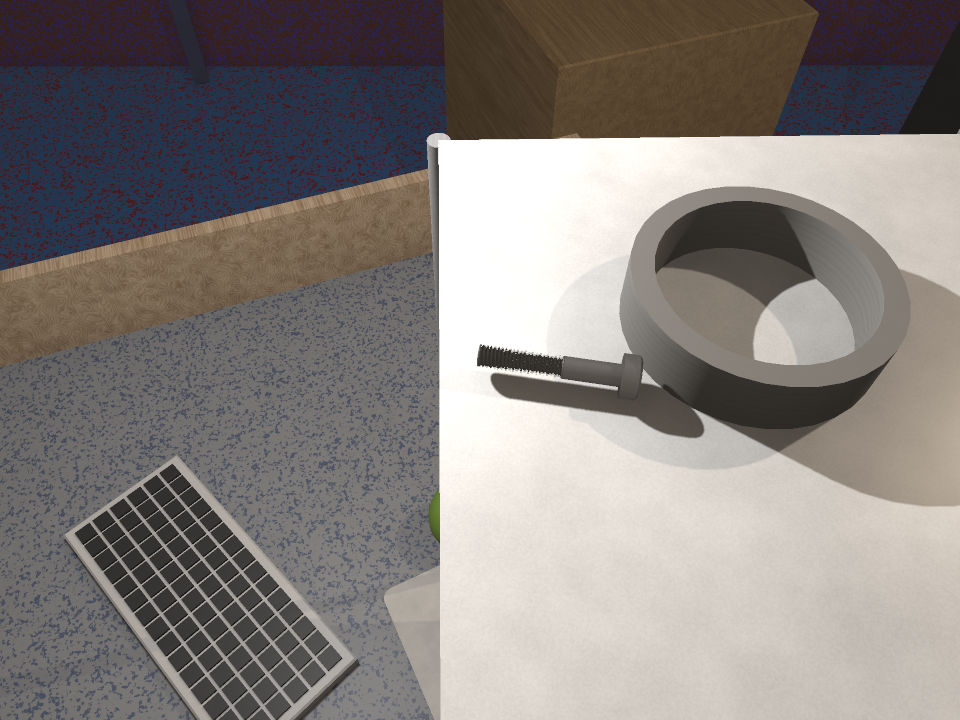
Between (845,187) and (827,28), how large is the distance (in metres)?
2.781

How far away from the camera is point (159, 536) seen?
746mm

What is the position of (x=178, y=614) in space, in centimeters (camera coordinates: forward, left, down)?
(70.0, 28.1, 23.7)

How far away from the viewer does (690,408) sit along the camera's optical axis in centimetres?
25.1

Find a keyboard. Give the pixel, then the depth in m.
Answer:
(209, 602), 0.710 m

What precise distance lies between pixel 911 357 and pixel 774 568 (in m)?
0.102

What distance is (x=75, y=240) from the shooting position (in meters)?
2.166

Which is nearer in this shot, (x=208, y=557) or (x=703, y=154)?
(x=703, y=154)

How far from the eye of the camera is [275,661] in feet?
2.217

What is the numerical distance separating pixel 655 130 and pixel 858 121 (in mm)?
1360

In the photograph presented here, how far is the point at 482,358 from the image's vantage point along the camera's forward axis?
250 millimetres

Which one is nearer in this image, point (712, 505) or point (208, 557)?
point (712, 505)

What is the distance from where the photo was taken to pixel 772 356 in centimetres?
26.4

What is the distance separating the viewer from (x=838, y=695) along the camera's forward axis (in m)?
0.197

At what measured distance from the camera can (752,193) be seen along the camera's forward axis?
0.280 metres

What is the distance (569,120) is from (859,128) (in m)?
1.545

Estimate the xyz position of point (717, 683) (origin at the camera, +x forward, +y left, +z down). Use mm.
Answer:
(198, -63, 85)

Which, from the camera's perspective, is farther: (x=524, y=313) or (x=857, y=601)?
(x=524, y=313)
